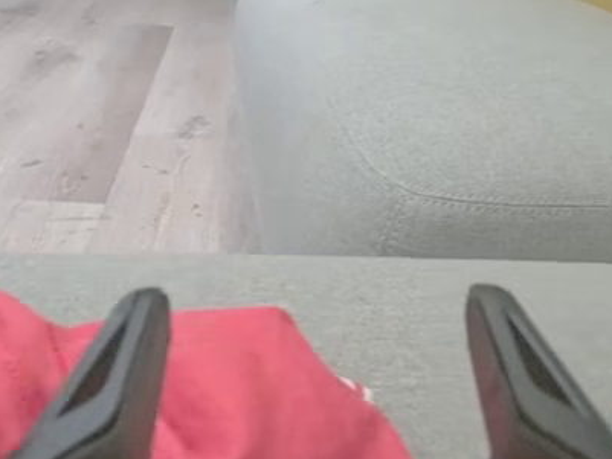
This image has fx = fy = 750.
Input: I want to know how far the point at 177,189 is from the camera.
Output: I'd say 123.5 centimeters.
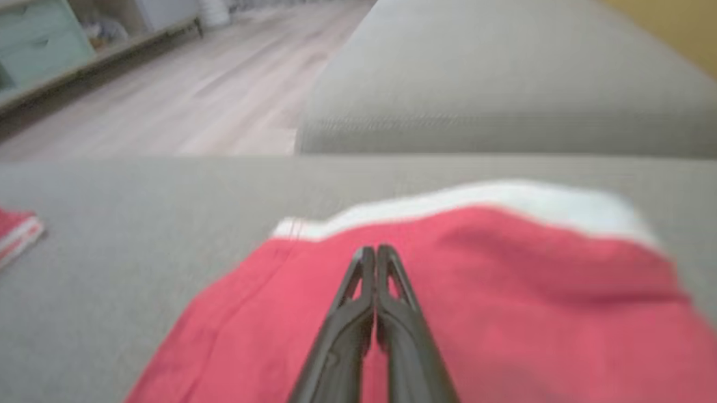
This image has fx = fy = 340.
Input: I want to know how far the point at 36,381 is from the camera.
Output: I'd say 14.2 centimeters.
